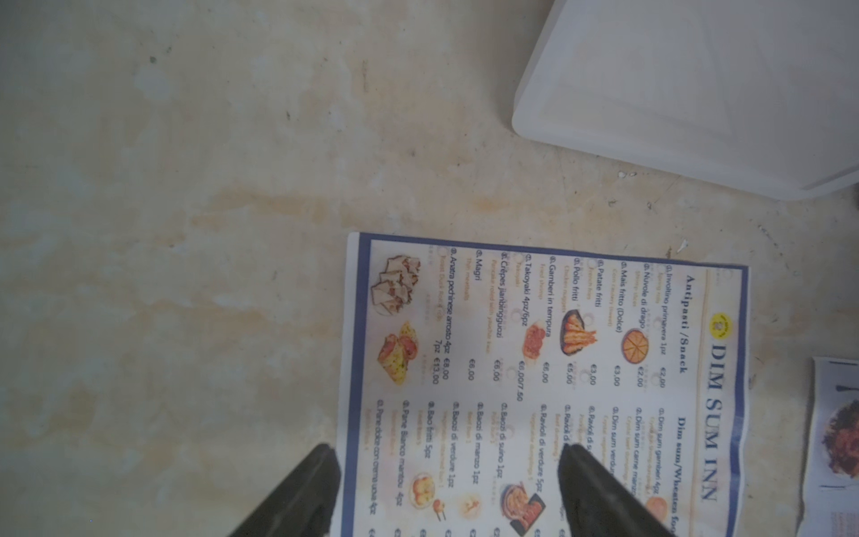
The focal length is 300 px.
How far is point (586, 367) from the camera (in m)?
0.148
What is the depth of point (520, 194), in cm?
14.4
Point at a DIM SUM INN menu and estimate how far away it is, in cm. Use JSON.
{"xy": [511, 351], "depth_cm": 14.3}
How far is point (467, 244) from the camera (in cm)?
14.1
